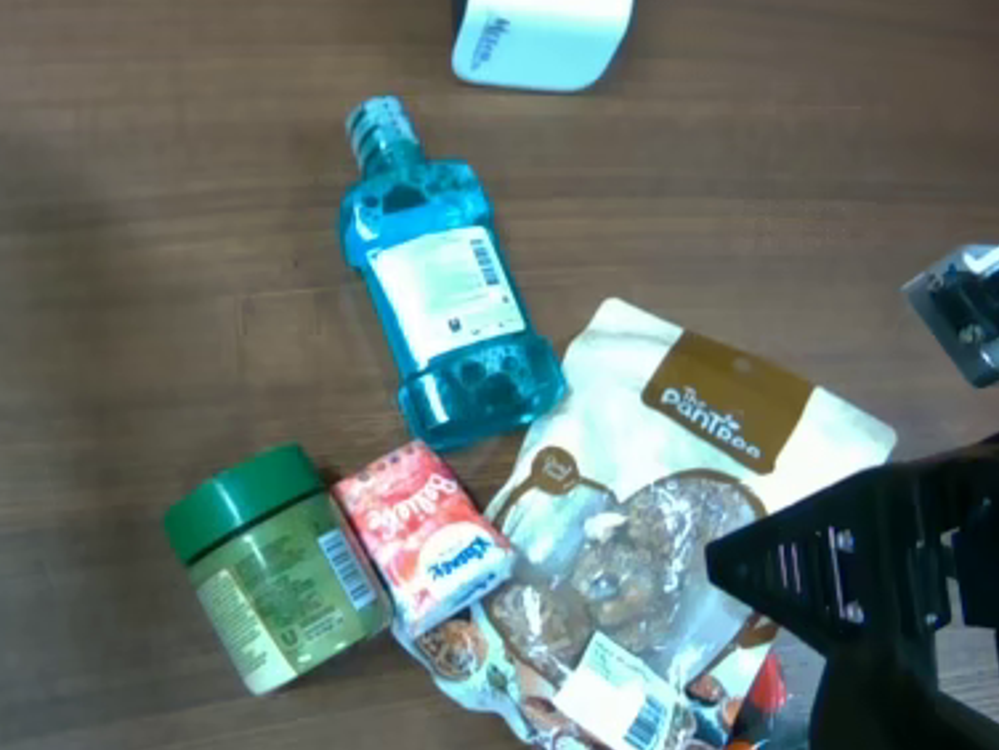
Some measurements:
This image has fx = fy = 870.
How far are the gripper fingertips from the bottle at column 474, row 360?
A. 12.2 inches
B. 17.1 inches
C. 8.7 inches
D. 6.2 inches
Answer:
A.
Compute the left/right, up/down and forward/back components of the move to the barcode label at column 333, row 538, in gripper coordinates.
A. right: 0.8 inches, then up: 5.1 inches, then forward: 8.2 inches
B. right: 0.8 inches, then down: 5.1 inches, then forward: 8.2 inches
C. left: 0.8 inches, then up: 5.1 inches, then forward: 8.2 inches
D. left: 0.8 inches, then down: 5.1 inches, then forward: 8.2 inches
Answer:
D.
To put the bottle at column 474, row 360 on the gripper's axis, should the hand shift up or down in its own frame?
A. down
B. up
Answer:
A.
